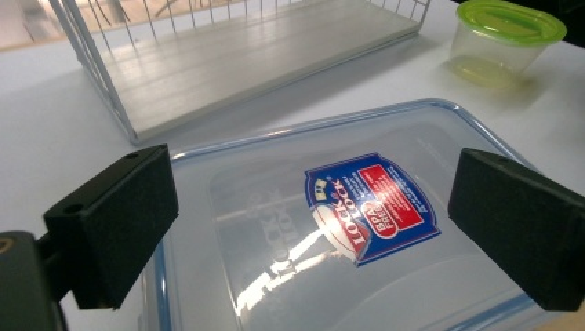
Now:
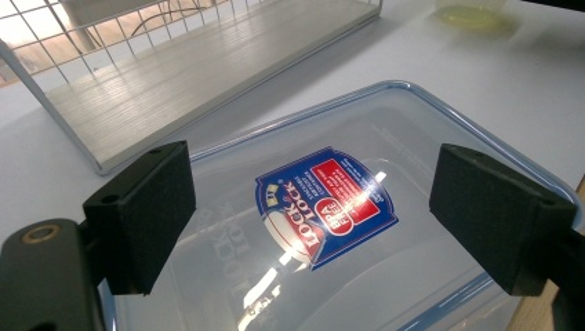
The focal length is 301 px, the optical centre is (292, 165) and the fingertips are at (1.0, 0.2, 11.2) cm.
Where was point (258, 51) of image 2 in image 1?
[297, 49]
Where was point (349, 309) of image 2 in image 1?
[391, 309]
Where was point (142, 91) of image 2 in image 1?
[181, 70]
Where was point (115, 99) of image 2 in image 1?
[154, 74]
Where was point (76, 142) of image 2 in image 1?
[111, 109]
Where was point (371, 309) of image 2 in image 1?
[412, 312]
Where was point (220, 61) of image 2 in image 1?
[259, 52]
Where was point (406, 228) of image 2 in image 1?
[447, 241]
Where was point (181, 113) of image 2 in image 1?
[219, 97]
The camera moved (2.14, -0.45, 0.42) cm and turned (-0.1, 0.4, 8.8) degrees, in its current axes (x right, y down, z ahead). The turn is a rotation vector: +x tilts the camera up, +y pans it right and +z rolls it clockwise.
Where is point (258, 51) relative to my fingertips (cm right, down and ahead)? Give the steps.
Match in image 1: (297, 49)
Lens distortion: small
With the camera's turn undone = (297, 49) rotated by (0.1, -0.4, -8.8) degrees = (277, 49)
Parallax in x = 277 - 258 = 19 px
Pixels from centre = 277 - 292 = -15 px
Depth = (focal length * move right - pixels from centre * move ahead) / parallax = (301 * 2.14 - (-15) * 0.42) / 19 = (644.14 - (-6.3)) / 19 = 650.44 / 19 = 34.2 cm
Right of the camera: about -3.9 cm
Down from the camera: about -13.1 cm
Offset = (right, down, depth) - fingertips = (-3.9, -13.1, 34.2) - (1.0, 0.2, 11.2) = (-4.9, -13.3, 23.0) cm
Would closing now pinch that exact spot? no
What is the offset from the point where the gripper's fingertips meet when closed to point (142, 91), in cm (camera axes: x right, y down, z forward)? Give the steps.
Match in image 1: (181, 70)
Lens distortion: small
With the camera's turn undone = (181, 70) rotated by (0.1, -0.4, -8.8) degrees = (165, 87)
Parallax in x = 165 - 142 = 23 px
Pixels from centre = 165 - 292 = -127 px
Depth = (focal length * move right - pixels from centre * move ahead) / parallax = (301 * 2.14 - (-127) * 0.42) / 23 = (644.14 - (-53.34)) / 23 = 697.48 / 23 = 30.3 cm
Right of the camera = (x - centre x) * depth / focal length = (142 - 292) * 30.3 / 301 = -15.1 cm
Down from the camera = (y - centre y) * depth / focal length = (91 - 165) * 30.3 / 301 = -7.4 cm
Offset = (right, down, depth) - fingertips = (-15.1, -7.4, 30.3) - (1.0, 0.2, 11.2) = (-16.1, -7.6, 19.1) cm
Would closing now pinch that exact spot? no
